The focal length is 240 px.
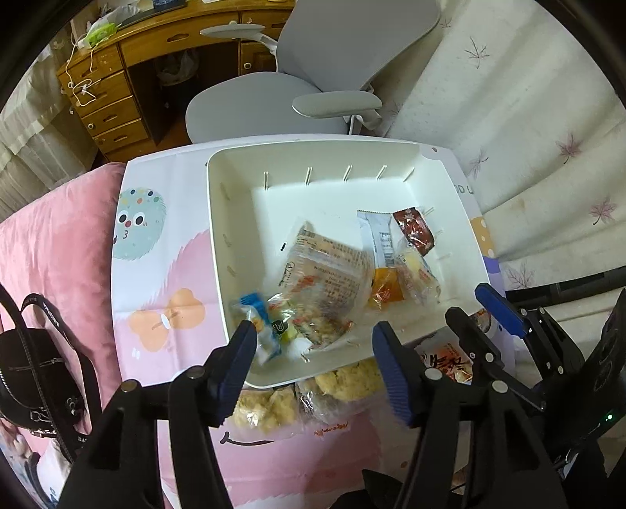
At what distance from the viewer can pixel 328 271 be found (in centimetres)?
25.6

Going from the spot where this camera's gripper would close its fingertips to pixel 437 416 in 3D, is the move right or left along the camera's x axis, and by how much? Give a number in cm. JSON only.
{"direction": "right", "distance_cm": 3.8}

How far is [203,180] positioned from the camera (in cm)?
30.6

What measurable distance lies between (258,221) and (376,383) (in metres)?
0.241

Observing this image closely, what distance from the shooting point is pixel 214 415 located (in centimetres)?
6.4

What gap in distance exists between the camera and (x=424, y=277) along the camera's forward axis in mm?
271

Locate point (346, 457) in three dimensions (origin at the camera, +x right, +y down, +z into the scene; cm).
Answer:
(4.5, 25.5, 24.3)

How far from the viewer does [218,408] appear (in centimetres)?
6.7

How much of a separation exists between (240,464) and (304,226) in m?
0.327

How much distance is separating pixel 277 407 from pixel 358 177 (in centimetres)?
32.7

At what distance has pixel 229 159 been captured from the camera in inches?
9.50

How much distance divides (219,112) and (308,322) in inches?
26.70

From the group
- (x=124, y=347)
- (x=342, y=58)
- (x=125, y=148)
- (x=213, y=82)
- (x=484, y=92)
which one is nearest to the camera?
(x=124, y=347)

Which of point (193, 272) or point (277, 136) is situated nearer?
point (193, 272)

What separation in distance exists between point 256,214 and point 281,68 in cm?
74.5

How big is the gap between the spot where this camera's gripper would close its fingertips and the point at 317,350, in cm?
13.3

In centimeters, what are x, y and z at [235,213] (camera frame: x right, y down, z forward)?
(-9.8, -6.7, 29.6)

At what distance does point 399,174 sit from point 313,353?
0.302 metres

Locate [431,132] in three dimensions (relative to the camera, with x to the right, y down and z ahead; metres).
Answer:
(0.280, -0.314, 0.453)

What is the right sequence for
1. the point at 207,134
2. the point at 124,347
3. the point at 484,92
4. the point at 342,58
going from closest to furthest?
1. the point at 124,347
2. the point at 484,92
3. the point at 342,58
4. the point at 207,134

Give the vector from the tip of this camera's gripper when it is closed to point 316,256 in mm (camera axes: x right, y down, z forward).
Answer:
(5, -45, 130)

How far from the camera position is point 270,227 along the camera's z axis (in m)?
0.302

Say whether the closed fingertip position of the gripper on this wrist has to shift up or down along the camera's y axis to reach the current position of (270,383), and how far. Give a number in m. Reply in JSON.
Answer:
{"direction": "down", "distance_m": 0.063}

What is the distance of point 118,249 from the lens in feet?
0.841

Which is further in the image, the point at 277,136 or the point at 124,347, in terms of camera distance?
the point at 277,136

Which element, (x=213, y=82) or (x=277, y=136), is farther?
(x=213, y=82)

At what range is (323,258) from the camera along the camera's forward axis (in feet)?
0.853
